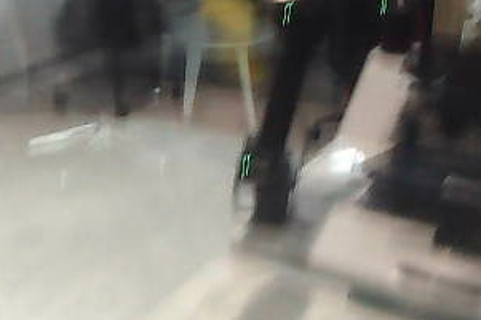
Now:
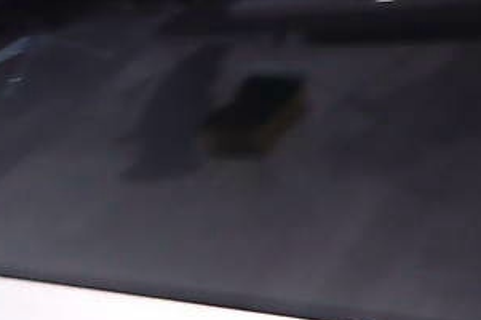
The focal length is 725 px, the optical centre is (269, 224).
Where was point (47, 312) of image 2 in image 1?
out of view
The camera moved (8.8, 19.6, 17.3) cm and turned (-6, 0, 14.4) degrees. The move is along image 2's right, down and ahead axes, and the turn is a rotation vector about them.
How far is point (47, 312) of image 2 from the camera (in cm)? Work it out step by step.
Same point in image 1: out of view, so can't triangulate
Depth by eye ~ 59.8 cm
